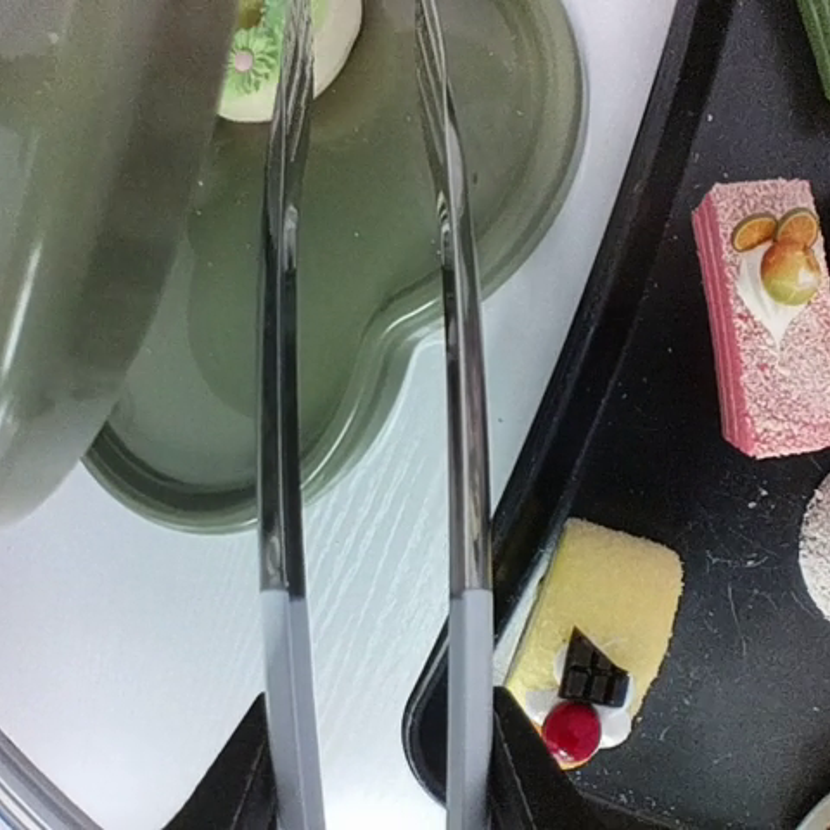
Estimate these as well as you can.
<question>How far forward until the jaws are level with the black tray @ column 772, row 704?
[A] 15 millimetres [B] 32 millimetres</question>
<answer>B</answer>
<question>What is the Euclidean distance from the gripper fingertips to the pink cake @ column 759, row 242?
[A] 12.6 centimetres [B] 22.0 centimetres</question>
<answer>A</answer>
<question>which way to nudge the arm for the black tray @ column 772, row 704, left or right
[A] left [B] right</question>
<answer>B</answer>
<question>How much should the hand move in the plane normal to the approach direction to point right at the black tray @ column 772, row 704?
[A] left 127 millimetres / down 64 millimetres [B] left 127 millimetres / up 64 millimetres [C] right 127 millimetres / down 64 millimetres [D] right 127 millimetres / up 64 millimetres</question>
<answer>C</answer>
